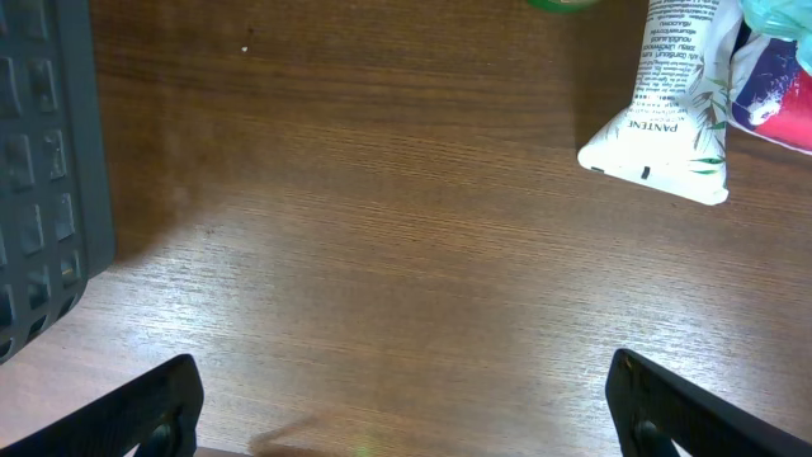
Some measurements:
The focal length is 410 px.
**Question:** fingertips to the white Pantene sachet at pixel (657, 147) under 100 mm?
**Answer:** no

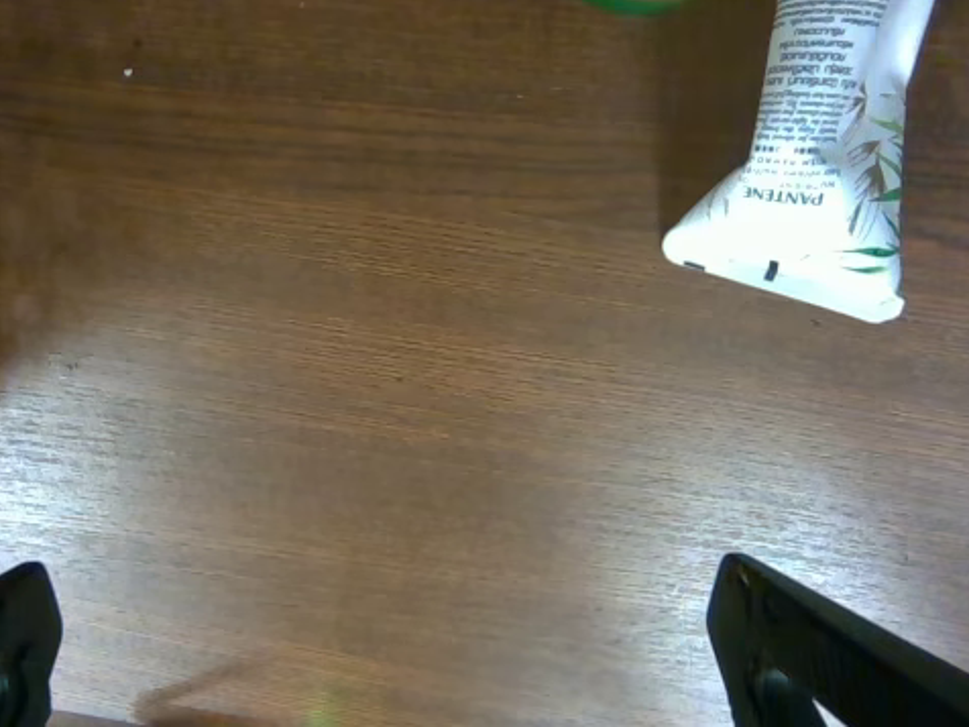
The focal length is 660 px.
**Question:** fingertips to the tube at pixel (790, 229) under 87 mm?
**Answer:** no

